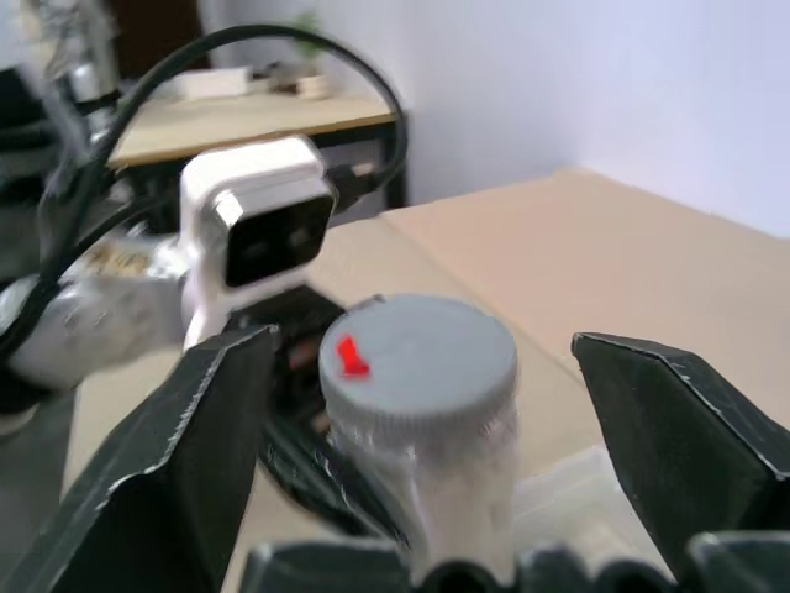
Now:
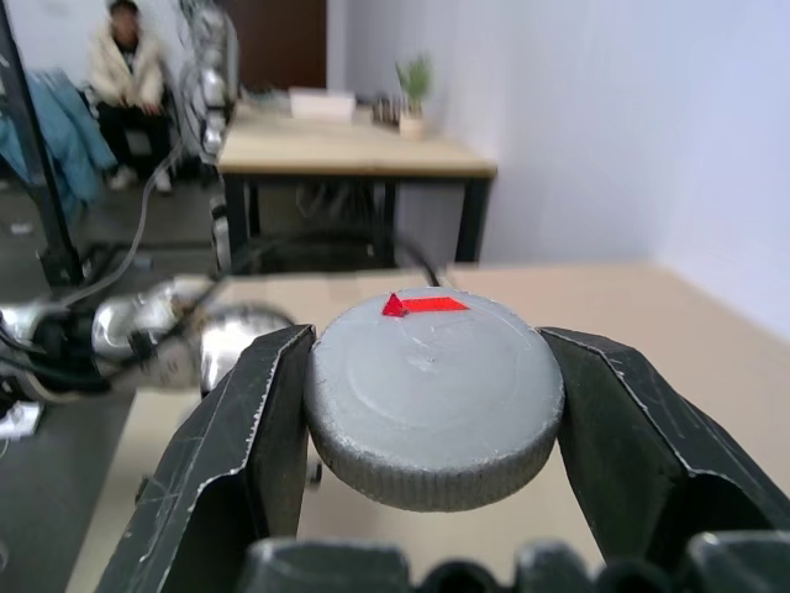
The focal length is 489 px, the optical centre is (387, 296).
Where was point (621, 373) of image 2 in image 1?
on the gripper
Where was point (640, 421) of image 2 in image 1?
on the gripper
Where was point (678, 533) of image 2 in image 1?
on the gripper
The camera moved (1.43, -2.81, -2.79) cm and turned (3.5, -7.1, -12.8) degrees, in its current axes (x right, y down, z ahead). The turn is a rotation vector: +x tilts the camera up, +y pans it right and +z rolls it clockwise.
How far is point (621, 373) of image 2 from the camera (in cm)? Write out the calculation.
Same point in image 1: it moves with the camera, so can't triangulate
Depth by eye ≈ 7.2 cm
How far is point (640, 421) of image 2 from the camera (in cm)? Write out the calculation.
Same point in image 1: it moves with the camera, so can't triangulate
Depth by eye ≈ 6.6 cm
